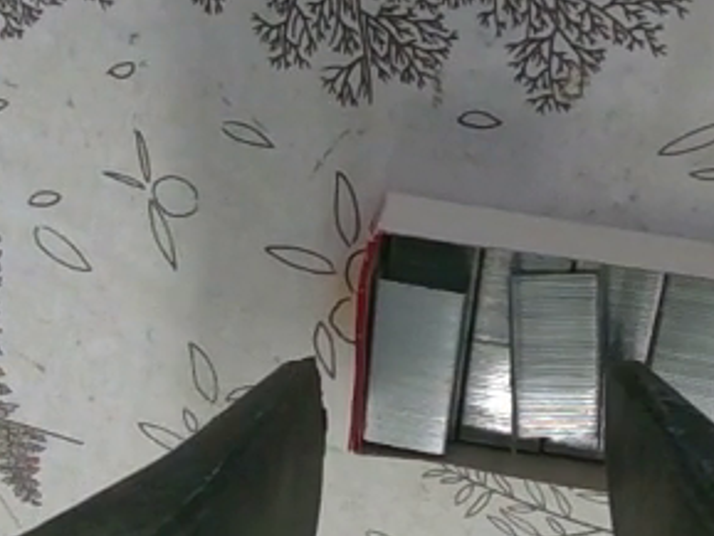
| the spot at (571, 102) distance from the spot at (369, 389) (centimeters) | 5 |
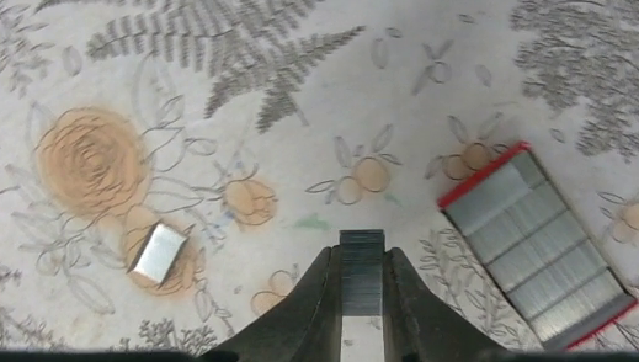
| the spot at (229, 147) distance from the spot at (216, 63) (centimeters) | 3 |
